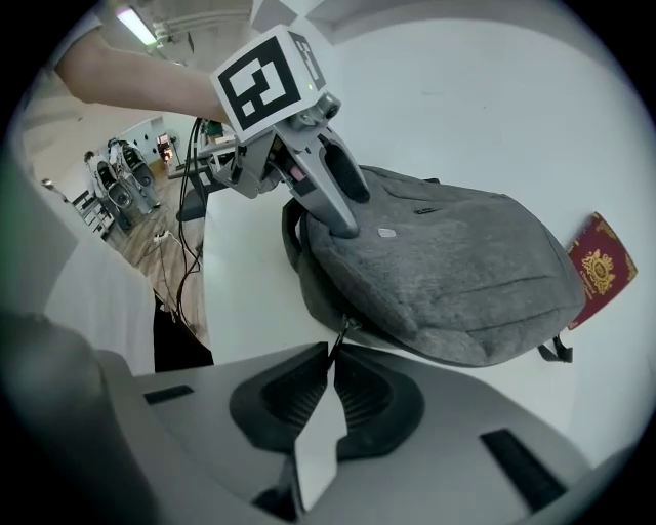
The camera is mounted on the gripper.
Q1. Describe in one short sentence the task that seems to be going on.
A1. Two grippers seem to be handling a backpack on a table, perhaps opening it or packing a small red booklet.

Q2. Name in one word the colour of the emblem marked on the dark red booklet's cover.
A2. Gold

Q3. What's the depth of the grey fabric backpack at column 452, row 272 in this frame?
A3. I'd say 130 millimetres.

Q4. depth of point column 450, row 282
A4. Point column 450, row 282 sits about 123 millimetres away.

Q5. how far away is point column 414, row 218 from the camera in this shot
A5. Its depth is about 212 millimetres.

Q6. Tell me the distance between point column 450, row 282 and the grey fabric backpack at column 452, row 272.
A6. That's roughly 14 millimetres.

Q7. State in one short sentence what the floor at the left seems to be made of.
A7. The floor seems to be made of wood or wood-look planks.

